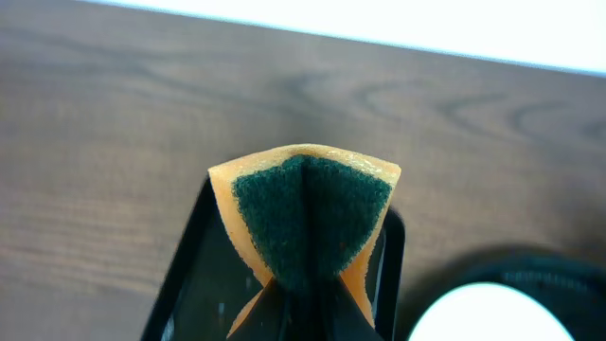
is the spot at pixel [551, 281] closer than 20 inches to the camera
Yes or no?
yes

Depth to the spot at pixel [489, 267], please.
11.7 inches

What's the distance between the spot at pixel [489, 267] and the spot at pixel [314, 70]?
11.5 inches

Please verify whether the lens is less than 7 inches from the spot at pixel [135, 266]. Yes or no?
no

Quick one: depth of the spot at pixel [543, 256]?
12.6 inches

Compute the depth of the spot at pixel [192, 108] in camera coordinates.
13.7 inches

